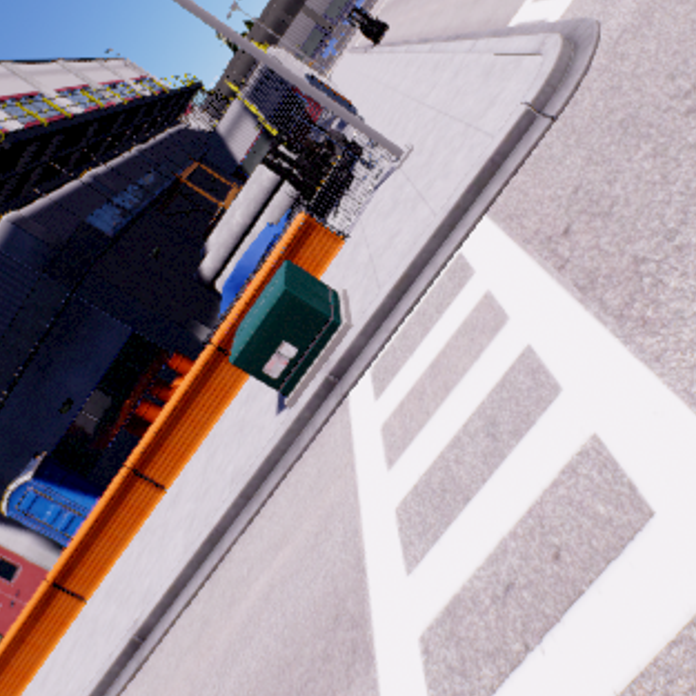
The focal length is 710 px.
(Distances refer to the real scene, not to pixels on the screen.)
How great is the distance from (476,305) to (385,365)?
5.78 ft

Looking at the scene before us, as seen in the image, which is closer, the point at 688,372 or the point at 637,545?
the point at 637,545

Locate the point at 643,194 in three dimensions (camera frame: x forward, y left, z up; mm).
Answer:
(5529, -2342, 1239)

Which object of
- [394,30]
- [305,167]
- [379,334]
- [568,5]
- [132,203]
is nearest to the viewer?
[379,334]

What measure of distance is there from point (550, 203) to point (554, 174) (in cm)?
48

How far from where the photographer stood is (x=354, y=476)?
768 centimetres

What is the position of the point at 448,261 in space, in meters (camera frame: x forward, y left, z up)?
(8.63, -1.22, 1.11)

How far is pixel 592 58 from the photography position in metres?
7.99

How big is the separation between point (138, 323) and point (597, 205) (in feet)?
60.3

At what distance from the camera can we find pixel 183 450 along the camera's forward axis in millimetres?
15048

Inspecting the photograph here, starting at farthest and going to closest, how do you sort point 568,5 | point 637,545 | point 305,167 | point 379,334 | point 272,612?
point 305,167 → point 568,5 → point 379,334 → point 272,612 → point 637,545

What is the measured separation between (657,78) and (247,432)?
8.05 meters

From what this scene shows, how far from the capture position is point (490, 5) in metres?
15.4

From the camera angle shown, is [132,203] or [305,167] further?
[132,203]

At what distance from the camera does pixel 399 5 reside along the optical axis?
4059 cm

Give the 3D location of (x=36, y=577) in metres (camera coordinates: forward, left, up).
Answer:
(22.81, 9.45, -6.73)

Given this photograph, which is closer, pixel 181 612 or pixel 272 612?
pixel 272 612

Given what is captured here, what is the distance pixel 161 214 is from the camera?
29659 millimetres

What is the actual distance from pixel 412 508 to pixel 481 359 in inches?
56.3

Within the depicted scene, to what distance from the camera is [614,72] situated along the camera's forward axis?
7.26 metres

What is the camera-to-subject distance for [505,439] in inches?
216

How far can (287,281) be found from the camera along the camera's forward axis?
990 centimetres

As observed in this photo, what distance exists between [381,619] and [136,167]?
1250 inches
